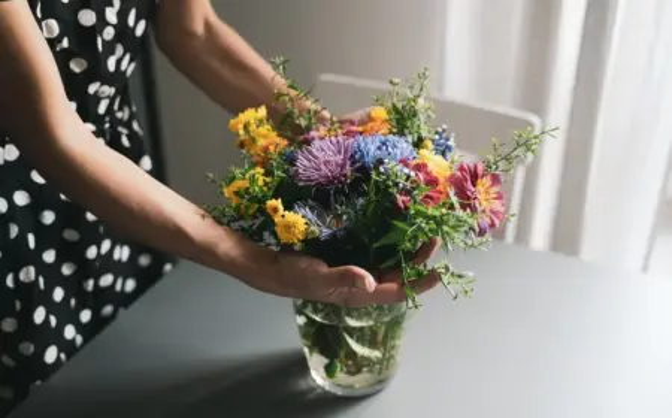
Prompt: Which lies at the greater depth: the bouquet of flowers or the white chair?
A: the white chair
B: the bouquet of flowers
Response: A: the white chair

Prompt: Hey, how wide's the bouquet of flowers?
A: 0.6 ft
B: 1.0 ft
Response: B: 1.0 ft

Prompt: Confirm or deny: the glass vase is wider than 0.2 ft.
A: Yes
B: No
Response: A: Yes

